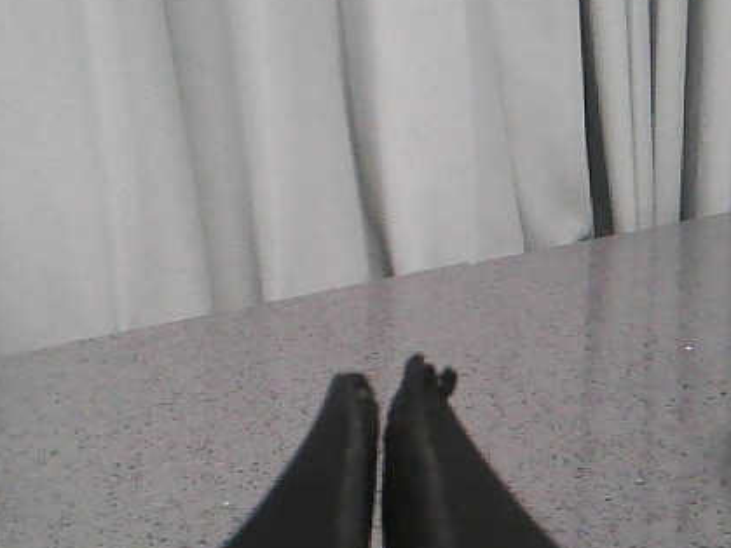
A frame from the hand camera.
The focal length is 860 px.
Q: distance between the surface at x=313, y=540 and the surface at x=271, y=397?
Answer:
approx 45.4 cm
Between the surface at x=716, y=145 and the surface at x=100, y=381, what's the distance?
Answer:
Straight line: 62.8 cm.
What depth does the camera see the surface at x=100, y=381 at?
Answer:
Approximately 55.6 cm.
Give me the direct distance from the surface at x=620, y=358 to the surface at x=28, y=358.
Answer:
Best guess: 39.0 cm.
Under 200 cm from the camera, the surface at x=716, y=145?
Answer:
Yes.
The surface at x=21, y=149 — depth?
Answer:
Looks like 59.5 cm.
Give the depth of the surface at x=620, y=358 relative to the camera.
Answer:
That's 54.9 cm.
